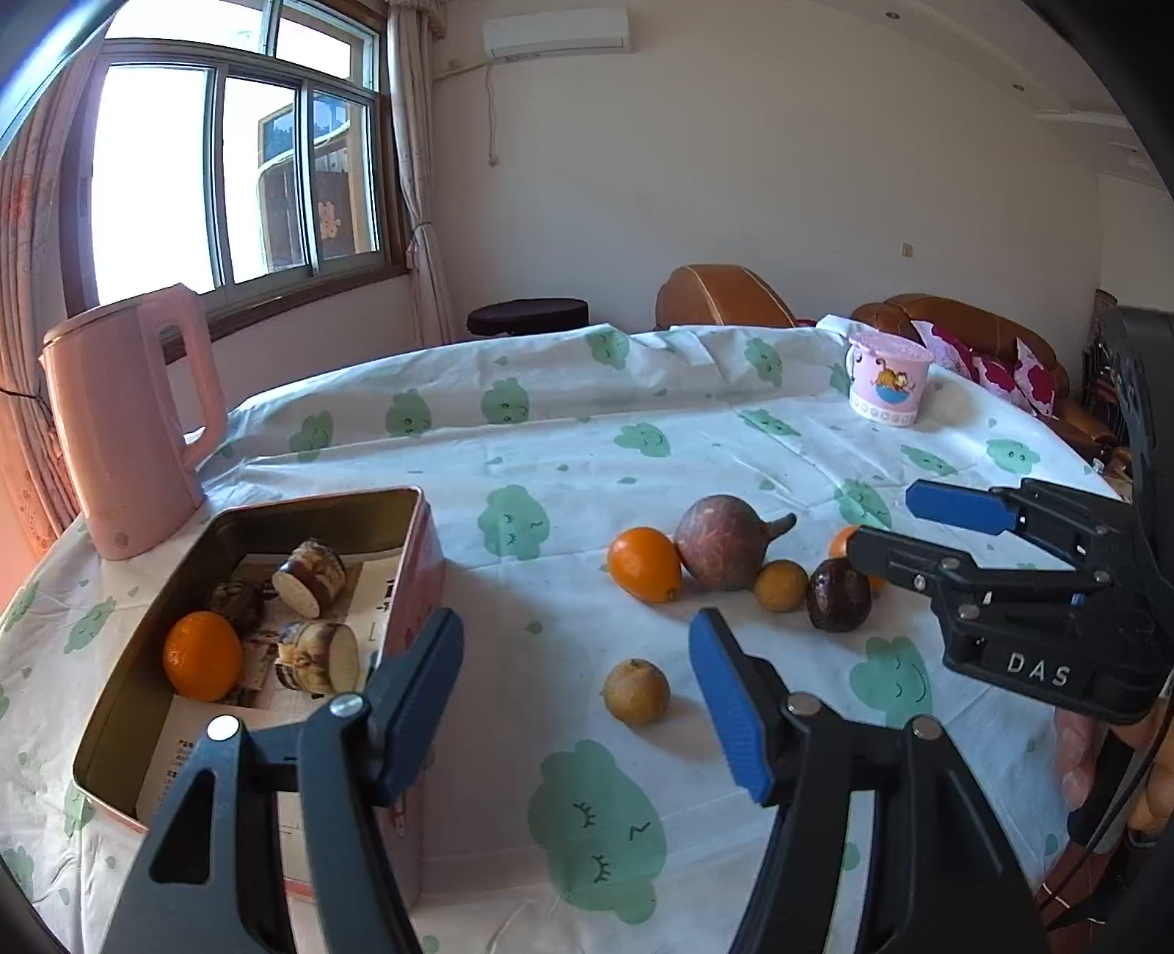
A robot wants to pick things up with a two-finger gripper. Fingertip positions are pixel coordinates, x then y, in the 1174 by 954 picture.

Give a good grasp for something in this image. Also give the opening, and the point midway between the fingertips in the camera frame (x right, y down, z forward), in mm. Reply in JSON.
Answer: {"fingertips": [[575, 695], [694, 707]], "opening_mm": 47, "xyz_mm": [24, 78, 162]}

